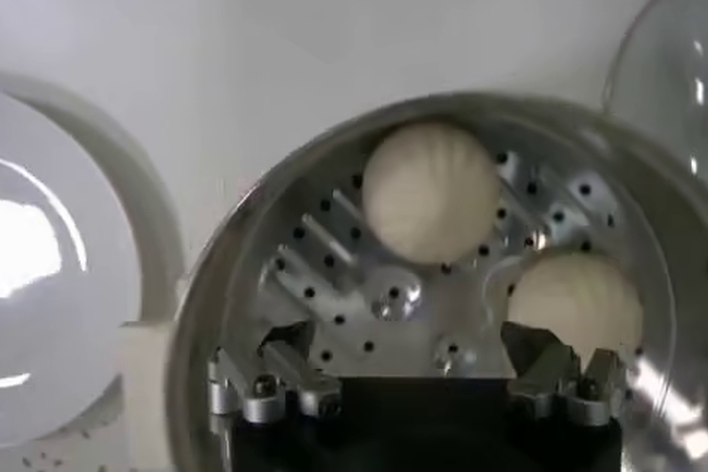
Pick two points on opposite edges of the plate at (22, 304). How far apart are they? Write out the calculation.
Real size ≈ 29.7 cm
Edge pixels: (22, 103), (22, 442)
Size in pixels = 442 - 103 = 339 px
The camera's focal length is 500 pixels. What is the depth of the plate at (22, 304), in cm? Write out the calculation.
Depth = focal length × real size / size in pixels = 500 × 29.7 / 339 = 43.8 cm
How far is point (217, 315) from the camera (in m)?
0.278
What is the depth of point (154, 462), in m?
0.262
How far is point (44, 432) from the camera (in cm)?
43.5
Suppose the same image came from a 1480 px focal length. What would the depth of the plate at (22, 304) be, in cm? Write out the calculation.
Depth = focal length × real size / size in pixels = 1480 × 29.7 / 339 = 129.7 cm
